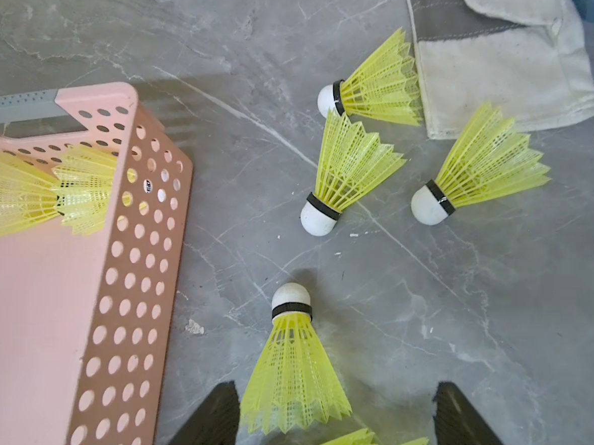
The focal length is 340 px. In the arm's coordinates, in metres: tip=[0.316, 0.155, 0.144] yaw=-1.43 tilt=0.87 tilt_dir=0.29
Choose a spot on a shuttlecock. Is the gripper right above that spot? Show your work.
Shuttlecock: at (491, 166)
Where the gripper would land: (368, 377)
Offset right in the picture ≈ 0.083 m
Offset up in the picture ≈ 0.113 m
Picture right, in the arm's axes = (cos(yaw), sin(yaw)) = (cos(-1.43), sin(-1.43)) = (0.140, -0.990)
Picture up, in the arm's axes = (-sin(yaw), cos(yaw)) = (0.990, 0.140)
Move = offset right × picture right + offset up × picture up = 0.083 × (0.140, -0.990) + 0.113 × (0.990, 0.140) = (0.123, -0.066) m
New position = tip + move = (0.316, 0.155) + (0.123, -0.066) = (0.439, 0.089) m
Distance to move = √(0.123² + (-0.066)²) = 0.140 m
Lined up (within 0.02 m)? 0.140 ≥ 0.02, so no
